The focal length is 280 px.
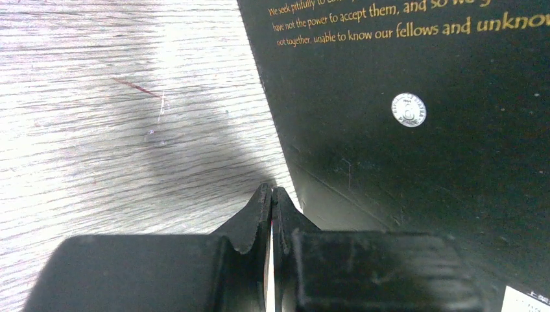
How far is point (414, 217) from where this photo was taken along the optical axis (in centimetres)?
9.3

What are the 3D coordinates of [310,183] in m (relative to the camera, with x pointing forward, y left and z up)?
(0.139, -0.018, -0.013)

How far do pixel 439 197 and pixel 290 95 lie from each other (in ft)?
0.215

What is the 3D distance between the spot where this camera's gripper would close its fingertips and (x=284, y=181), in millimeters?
11

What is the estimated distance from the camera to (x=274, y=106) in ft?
0.435

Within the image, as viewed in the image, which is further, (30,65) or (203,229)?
(203,229)

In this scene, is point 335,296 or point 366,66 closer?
point 335,296

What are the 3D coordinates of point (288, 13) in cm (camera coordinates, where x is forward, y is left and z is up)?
(9.5, -0.5, 4.9)

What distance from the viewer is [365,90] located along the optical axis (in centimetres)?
8.3

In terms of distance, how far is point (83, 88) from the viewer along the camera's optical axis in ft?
0.324

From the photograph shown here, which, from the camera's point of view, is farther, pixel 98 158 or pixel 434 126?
pixel 98 158

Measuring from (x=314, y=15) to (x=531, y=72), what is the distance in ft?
0.185

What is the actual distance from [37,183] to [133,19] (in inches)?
2.71

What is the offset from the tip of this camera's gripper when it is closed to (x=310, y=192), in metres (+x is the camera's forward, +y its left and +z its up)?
(-0.005, -0.021, 0.000)

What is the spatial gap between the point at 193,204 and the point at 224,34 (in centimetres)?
7.8

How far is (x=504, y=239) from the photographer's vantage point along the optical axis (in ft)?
0.239

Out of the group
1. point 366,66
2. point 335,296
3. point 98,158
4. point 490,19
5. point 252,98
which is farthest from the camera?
point 252,98

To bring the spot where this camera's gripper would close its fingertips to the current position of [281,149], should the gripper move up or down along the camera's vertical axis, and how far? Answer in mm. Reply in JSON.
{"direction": "up", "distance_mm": 22}

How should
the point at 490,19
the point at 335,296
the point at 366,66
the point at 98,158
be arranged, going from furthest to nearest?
the point at 98,158 > the point at 366,66 > the point at 490,19 > the point at 335,296

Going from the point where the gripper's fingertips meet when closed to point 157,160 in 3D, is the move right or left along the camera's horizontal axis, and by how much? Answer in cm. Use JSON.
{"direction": "left", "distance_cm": 4.8}

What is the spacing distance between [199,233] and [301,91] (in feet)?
0.280

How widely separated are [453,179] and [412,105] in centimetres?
2.3

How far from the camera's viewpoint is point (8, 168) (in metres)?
0.096

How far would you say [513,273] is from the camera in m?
0.076

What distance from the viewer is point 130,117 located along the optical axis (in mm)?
109

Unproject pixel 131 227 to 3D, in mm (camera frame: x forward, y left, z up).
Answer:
(123, 63, -31)

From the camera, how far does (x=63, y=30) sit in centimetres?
9.1
